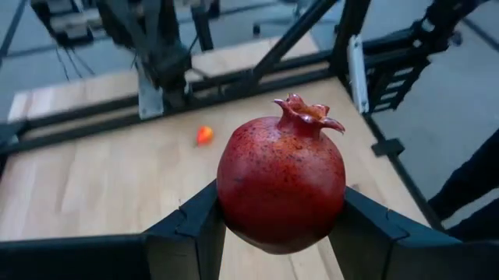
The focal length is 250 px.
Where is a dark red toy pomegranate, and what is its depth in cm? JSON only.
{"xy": [281, 187], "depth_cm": 7.3}
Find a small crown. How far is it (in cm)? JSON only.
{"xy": [306, 111], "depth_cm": 7.8}
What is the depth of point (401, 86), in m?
0.647
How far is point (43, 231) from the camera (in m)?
0.426
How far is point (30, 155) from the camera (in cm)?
50.8
